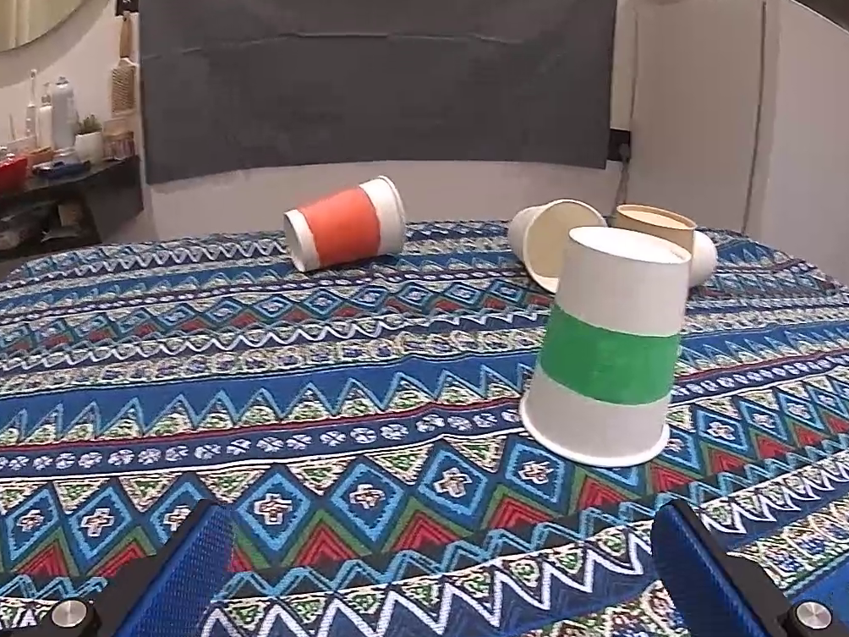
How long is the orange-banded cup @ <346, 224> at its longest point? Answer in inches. About 4.0 in.
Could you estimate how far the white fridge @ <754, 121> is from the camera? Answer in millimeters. About 837 mm.
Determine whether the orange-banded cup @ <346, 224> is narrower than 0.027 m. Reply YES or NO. NO.
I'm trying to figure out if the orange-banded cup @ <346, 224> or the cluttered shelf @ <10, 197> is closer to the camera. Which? The orange-banded cup.
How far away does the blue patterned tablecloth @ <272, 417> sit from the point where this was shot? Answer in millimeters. About 242 mm.
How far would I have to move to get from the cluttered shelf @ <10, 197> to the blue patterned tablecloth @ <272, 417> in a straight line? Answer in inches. About 38.4 in.
